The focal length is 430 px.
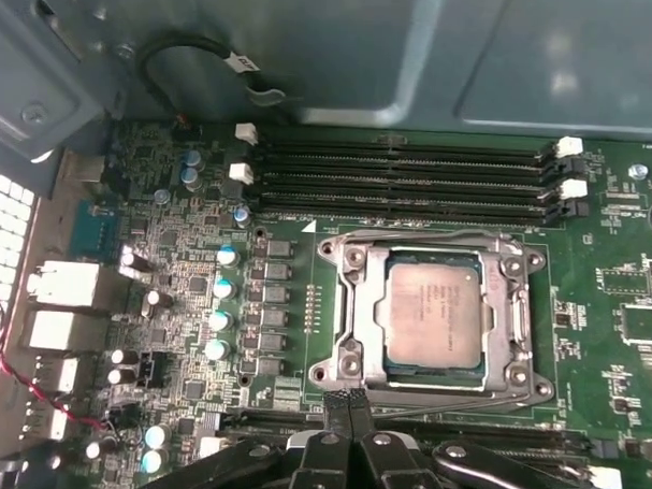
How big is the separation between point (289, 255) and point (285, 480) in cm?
10.2

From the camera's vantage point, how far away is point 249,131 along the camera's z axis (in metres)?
0.193

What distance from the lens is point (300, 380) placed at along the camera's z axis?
0.182 meters

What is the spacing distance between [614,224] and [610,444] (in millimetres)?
97

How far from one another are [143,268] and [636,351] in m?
0.220

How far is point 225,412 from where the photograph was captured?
17.9cm

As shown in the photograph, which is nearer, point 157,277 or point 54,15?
point 54,15

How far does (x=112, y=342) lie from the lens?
187 millimetres

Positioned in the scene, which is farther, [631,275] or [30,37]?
[631,275]

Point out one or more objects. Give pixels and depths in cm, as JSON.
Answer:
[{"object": "green motherboard", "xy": [623, 252], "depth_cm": 19.4}, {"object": "metal-framed socket", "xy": [351, 311], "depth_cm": 18.4}, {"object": "cpu", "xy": [434, 311], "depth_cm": 18.1}]

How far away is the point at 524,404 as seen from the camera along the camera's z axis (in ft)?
0.578

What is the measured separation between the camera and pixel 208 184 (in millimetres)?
206

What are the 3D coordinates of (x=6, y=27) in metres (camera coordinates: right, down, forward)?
(-0.091, -0.062, 0.119)

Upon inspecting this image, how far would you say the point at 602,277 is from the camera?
19.2 centimetres

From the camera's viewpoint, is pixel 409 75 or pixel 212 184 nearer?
pixel 409 75

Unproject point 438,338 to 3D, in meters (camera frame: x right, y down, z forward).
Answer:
(0.047, 0.039, 0.178)

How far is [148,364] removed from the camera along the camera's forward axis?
177 millimetres

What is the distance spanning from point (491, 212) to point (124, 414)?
18.0 cm
